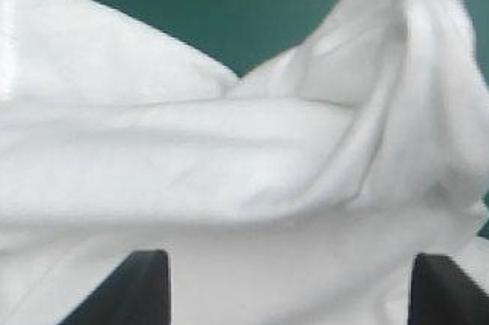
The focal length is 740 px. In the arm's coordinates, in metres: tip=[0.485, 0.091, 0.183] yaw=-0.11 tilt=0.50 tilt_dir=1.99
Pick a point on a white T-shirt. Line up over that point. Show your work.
White T-shirt: at (6, 137)
Going straight down, the gripper lands at: (367, 245)
Gap right in the image ≈ -0.115 m
Gap up in the image ≈ 0.029 m
Image right, in the arm's axes = (cos(yaw), sin(yaw)) = (cos(-0.11), sin(-0.11)) = (0.994, -0.110)
Image up, in the arm's axes = (-sin(yaw), cos(yaw)) = (0.110, 0.994)
Move = gap right × image right + gap up × image up = -0.115 × (0.994, -0.110) + 0.029 × (0.110, 0.994) = (-0.111, 0.041) m
New position = tip + move = (0.485, 0.091) + (-0.111, 0.041) = (0.374, 0.132) m
Length of the move = √((-0.111)² + 0.041²) = 0.118 m
Lined up before the move (within 0.02 m)? 0.118 ≥ 0.02, so no
